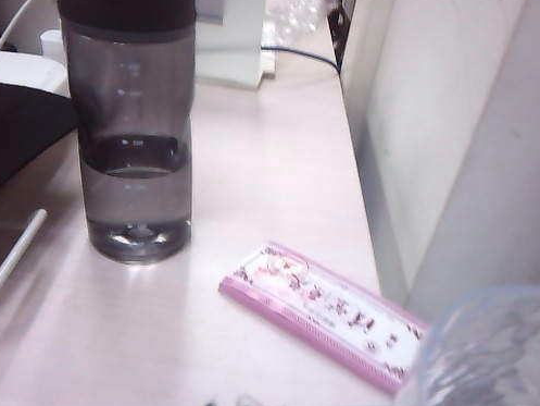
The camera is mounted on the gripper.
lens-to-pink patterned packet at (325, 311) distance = 0.300 m
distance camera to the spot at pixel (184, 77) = 0.277 m
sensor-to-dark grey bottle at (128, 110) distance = 0.272 m
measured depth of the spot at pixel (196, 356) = 0.273 m
